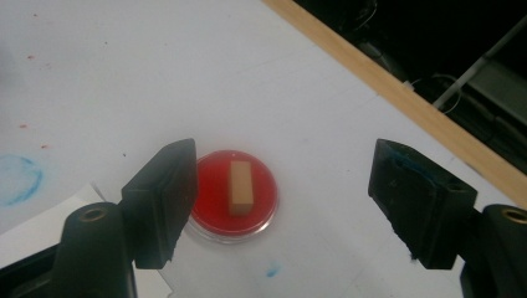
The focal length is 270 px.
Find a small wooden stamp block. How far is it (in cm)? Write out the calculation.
Location: (240, 186)
Endpoints: (241, 162), (241, 214)
Size in pixels = 214 - 162 = 52 px
Real size: about 3.9 cm
Depth = focal length * real size / size in pixels = 270 * 3.9 / 52 = 20.2 cm
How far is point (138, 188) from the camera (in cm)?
6.7
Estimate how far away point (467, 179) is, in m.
0.310
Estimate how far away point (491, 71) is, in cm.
130.2
